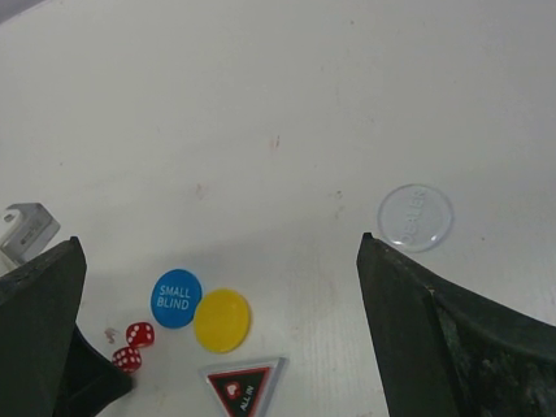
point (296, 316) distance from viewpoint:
38.8 centimeters
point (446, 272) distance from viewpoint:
35.5 centimeters
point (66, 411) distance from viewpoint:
34.2 centimeters
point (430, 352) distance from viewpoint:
9.7 centimeters
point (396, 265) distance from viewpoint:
12.0 centimeters
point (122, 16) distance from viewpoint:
60.4 centimeters
